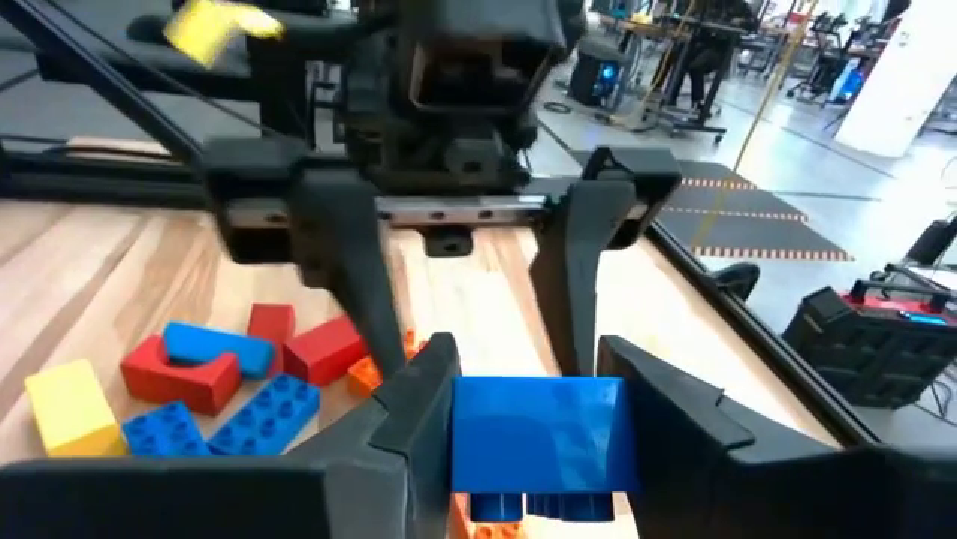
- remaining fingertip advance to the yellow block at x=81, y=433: 0.114 m
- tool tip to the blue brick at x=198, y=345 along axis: 0.195 m
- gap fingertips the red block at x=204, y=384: 0.266 m
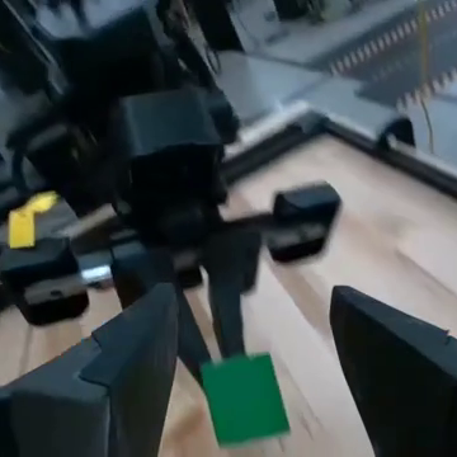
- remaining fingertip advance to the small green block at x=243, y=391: 0.030 m
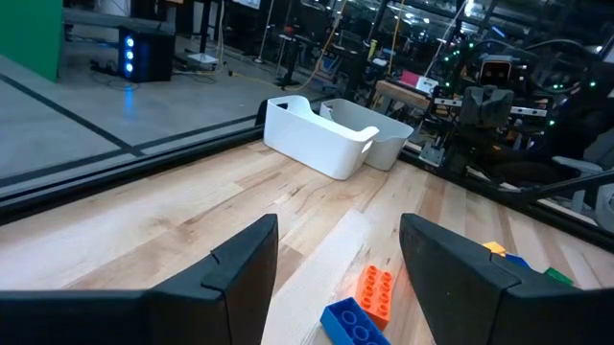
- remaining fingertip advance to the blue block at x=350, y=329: 0.093 m
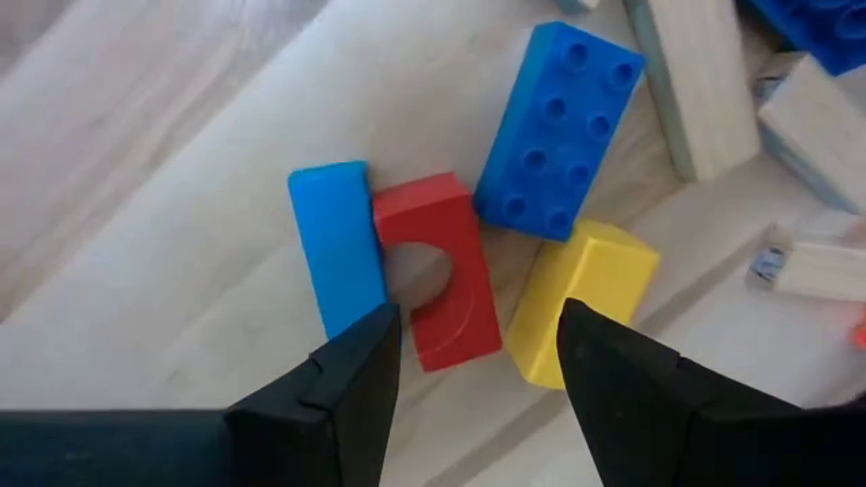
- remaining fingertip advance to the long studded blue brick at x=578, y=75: 0.042 m
